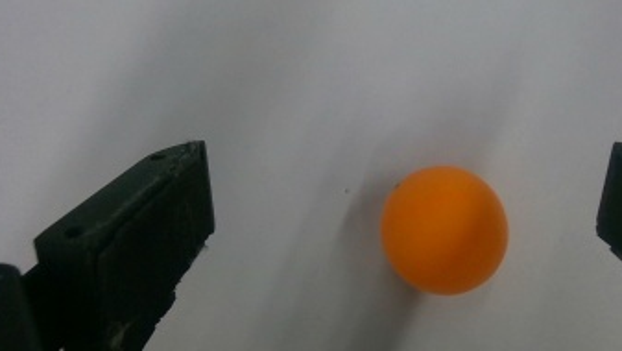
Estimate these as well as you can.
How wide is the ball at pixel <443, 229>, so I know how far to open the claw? ~3.8cm.
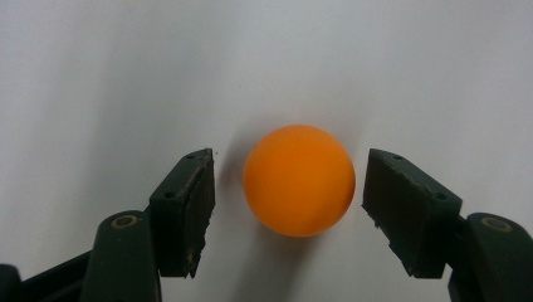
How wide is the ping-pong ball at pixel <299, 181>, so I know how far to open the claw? ~3.9cm.
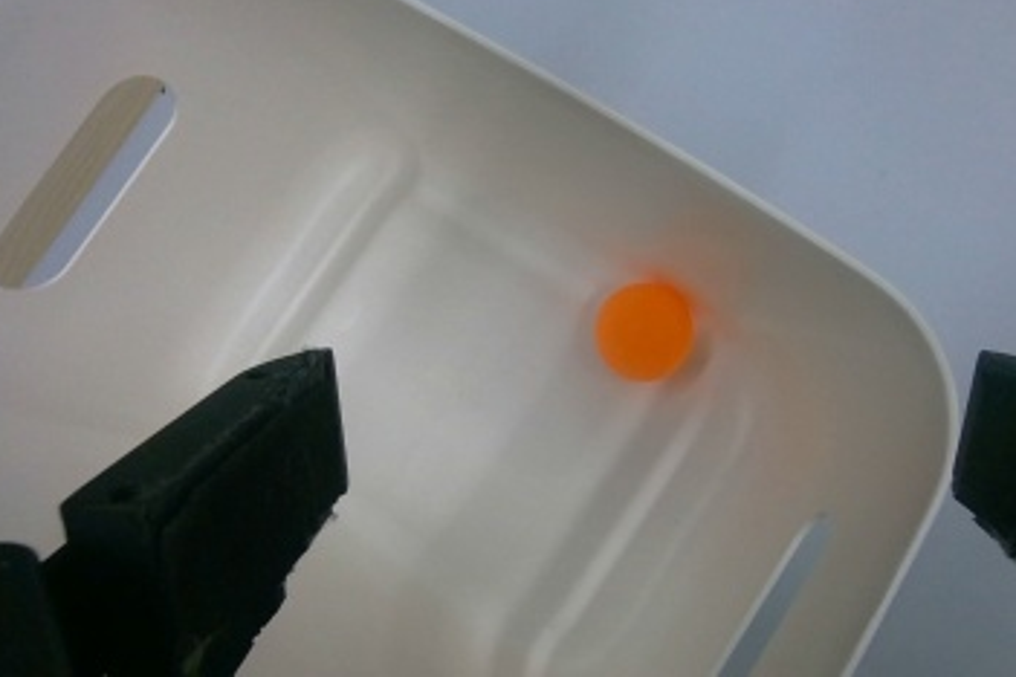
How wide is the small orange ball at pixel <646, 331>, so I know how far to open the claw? ~3.8cm.
